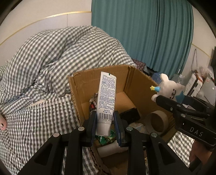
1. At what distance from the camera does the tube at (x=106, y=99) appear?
About 12.8 cm
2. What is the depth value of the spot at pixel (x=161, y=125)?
About 17.9 cm
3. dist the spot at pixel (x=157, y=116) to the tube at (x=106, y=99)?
About 17.2 cm
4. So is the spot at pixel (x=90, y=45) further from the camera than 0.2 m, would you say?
Yes
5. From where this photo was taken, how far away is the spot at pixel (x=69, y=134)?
About 7.1 cm
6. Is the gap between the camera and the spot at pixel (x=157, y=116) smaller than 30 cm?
Yes
